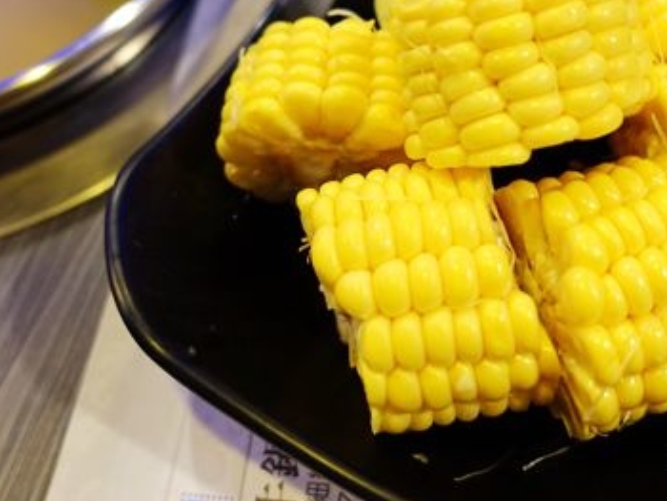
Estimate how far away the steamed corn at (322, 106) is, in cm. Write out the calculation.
Edge pixels: (221, 109), (405, 109)
Actual span ≈ 4.5 cm
Span in pixels = 405 - 221 = 184 px
Focal length ≈ 820 px
Depth = focal length * actual span / span in pixels = 820 * 4.5 / 184 = 20.1 cm
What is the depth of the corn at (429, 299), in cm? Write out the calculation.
Edge pixels: (375, 170), (470, 421)
Actual span ≈ 5.4 cm
Span in pixels = sqrt((470 - 375)^2 + (421 - 170)^2) = 268 px
Depth = focal length * actual span / span in pixels = 820 * 5.4 / 268 = 16.5 cm
